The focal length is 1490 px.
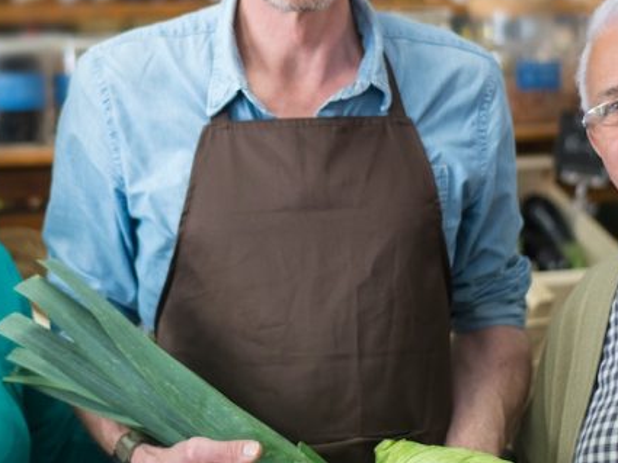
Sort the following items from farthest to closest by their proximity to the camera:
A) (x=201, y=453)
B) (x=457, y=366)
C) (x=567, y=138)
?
(x=567, y=138) > (x=457, y=366) > (x=201, y=453)

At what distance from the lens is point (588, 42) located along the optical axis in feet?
6.18

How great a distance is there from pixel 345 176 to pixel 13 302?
474 mm

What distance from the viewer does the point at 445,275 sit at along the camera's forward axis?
6.57ft

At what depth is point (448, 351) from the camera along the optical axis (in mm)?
2000

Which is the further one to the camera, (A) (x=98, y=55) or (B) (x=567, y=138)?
(B) (x=567, y=138)

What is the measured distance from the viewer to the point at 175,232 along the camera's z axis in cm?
194

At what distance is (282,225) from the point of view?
1928mm

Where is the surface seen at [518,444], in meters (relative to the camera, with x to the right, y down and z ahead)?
(0.29, 0.29, 2.05)

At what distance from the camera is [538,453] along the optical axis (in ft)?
6.51

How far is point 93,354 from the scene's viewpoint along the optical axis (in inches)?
72.2

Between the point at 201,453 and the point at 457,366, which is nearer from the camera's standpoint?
the point at 201,453

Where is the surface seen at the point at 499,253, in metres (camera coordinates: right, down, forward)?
(0.26, 0.03, 2.04)

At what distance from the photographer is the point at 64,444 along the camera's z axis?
6.79ft

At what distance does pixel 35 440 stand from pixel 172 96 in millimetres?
519

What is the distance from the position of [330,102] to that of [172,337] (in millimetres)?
374

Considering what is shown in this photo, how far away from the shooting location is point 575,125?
378 centimetres

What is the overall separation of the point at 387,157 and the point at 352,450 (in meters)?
0.38

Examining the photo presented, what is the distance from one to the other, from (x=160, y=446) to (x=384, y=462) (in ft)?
0.94

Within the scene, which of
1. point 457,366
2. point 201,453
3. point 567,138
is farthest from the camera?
point 567,138

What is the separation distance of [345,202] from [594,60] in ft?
1.19

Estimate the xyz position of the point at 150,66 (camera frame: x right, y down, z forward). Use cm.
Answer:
(-21, -22, 199)

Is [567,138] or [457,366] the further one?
[567,138]
